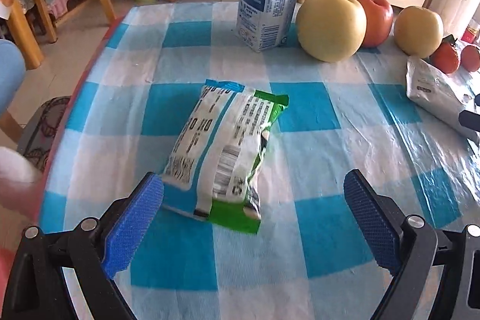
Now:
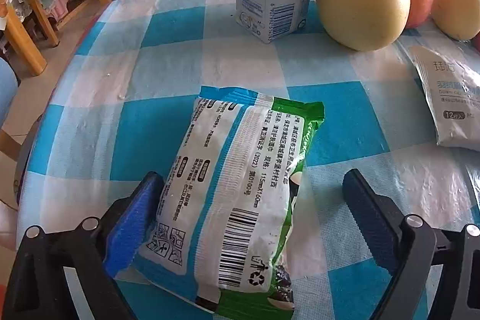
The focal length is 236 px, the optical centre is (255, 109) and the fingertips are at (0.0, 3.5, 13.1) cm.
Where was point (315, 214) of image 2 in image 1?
[285, 162]
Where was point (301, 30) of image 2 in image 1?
[283, 45]
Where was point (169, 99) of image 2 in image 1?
[185, 84]
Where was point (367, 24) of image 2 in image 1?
[330, 43]
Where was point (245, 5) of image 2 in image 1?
[243, 24]
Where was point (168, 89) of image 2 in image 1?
[185, 78]
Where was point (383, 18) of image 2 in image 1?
[343, 40]
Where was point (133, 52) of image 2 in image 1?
[156, 50]
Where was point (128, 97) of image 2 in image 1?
[154, 81]
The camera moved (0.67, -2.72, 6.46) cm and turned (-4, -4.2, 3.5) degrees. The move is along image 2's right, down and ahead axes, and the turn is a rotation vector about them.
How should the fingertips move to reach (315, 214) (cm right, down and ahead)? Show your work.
Match in image 1: (285, 162)
Lens distortion: too large to triangulate
Depth ≈ 10.7 cm
Right of the camera ≈ 3.0 cm
Down from the camera ≈ 5.3 cm
From the fingertips = (right, down, depth) − fingertips = (3.0, 5.3, 10.7) − (0.0, 3.5, 13.1) = (3.0, 1.8, -2.4) cm
Between the fingers? maybe
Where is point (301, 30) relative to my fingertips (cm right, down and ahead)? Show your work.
Match in image 1: (283, 45)
Lens distortion: small
With the camera's turn undone = (283, 45) rotated by (4, 4.2, -3.5) degrees = (297, 24)
Disparity in y = 24 − 30 = -6 px, too small to triangulate
Depth ≈ 19.0 cm
Right of the camera ≈ 3.9 cm
Down from the camera ≈ -6.6 cm
From the fingertips = (right, down, depth) − fingertips = (3.9, -6.6, 19.0) − (0.0, 3.5, 13.1) = (3.9, -10.1, 5.9) cm
Between the fingers? no
